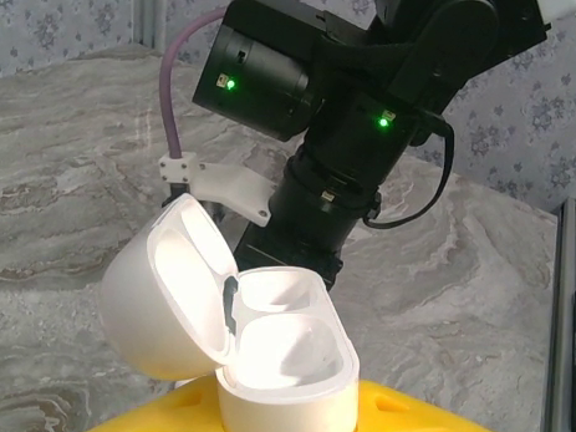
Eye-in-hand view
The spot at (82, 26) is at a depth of 0.752 metres.
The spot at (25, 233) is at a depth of 0.414 metres.
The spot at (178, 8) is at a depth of 0.835 metres.
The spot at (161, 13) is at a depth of 0.846 metres.
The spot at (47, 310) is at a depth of 0.356 metres.
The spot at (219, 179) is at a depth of 0.322 metres.
